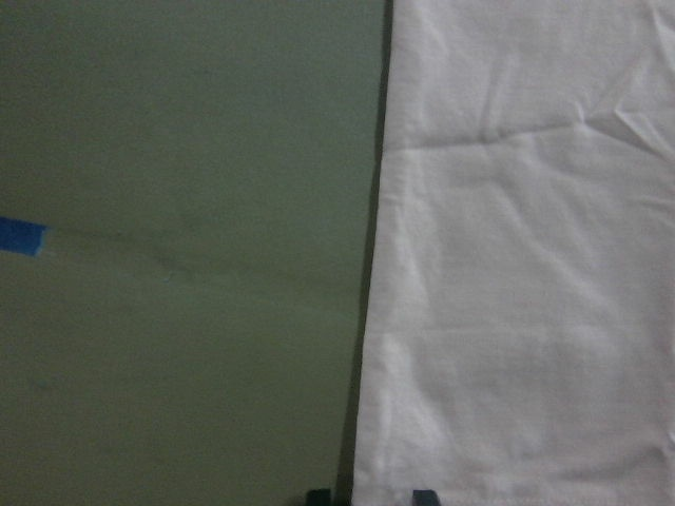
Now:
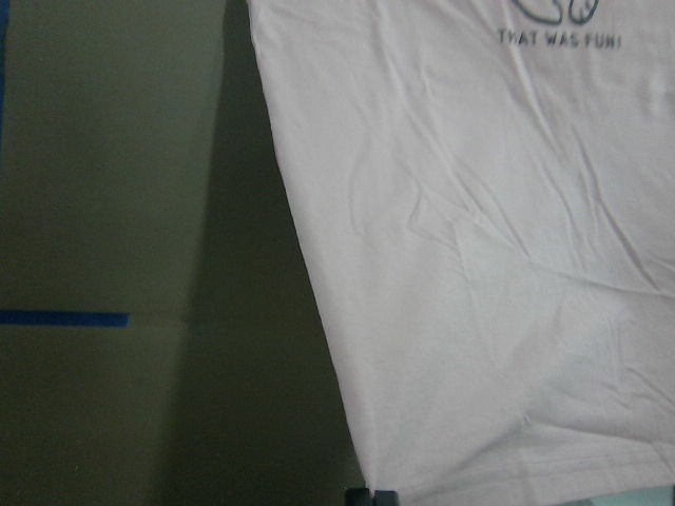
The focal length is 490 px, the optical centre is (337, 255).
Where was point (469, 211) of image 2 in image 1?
out of view
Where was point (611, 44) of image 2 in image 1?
out of view
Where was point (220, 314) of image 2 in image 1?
[241, 261]
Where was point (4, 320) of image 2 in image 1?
out of view
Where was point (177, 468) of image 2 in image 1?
out of view
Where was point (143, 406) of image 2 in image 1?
[45, 434]
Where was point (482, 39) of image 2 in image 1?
out of view
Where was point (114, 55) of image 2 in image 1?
out of view
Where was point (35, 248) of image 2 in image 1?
out of view
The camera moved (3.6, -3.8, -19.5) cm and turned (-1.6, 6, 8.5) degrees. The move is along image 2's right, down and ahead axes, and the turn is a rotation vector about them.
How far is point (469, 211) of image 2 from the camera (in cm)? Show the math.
Match in image 1: out of view, so can't triangulate
Depth ~ 31.4 cm
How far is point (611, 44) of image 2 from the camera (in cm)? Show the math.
Match in image 1: out of view, so can't triangulate
Depth ~ 36.5 cm
